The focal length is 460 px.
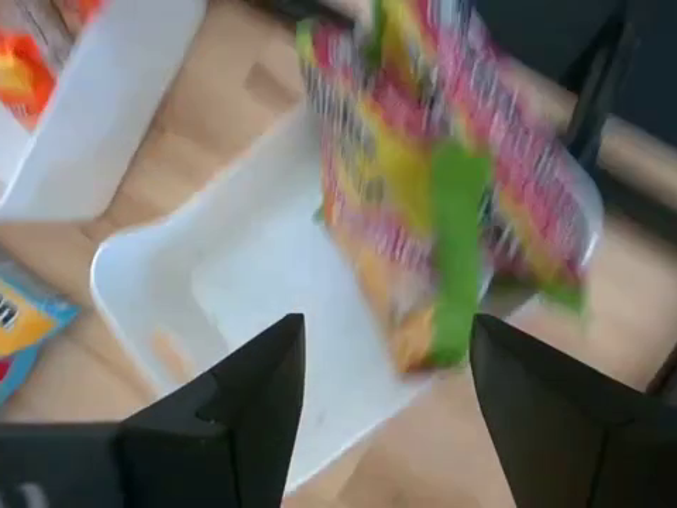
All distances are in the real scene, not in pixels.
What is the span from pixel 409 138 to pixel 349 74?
41 mm

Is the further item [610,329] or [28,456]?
[610,329]

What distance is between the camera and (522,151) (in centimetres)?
15.4

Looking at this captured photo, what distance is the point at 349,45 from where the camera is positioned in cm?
18.7

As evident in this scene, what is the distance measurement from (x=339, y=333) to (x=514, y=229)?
0.444ft

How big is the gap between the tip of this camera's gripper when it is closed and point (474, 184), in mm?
70

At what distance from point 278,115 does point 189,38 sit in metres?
0.073

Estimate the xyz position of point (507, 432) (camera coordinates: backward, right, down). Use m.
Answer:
(-0.085, 0.032, 0.034)

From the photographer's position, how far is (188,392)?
6.8 cm

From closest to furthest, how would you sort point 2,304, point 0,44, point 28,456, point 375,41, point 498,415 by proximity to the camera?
point 28,456, point 498,415, point 375,41, point 0,44, point 2,304

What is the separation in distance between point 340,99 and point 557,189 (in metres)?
0.085

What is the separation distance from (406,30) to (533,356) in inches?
4.99

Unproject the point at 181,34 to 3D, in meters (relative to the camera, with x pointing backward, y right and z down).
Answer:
(-0.276, -0.095, -0.133)

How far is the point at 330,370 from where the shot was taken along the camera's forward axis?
0.857 ft

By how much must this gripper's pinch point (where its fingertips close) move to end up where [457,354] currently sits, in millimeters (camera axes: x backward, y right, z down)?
(-53, 30, 17)

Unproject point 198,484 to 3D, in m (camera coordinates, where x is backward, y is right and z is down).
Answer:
(-0.048, -0.015, 0.024)

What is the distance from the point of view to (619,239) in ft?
0.816

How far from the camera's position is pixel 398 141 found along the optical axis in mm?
159

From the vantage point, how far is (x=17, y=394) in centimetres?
29.7

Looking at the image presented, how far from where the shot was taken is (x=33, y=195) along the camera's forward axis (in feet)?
0.756

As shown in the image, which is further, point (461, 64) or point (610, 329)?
point (610, 329)

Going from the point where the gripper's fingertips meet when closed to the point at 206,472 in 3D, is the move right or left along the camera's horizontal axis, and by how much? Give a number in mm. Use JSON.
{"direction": "left", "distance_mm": 27}

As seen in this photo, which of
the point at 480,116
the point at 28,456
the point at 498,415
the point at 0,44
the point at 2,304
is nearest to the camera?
the point at 28,456

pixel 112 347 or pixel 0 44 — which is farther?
pixel 112 347

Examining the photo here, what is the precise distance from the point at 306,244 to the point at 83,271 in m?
0.150

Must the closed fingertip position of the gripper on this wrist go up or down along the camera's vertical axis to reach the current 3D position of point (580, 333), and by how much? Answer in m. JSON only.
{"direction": "down", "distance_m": 0.025}

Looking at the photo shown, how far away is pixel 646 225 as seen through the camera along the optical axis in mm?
246
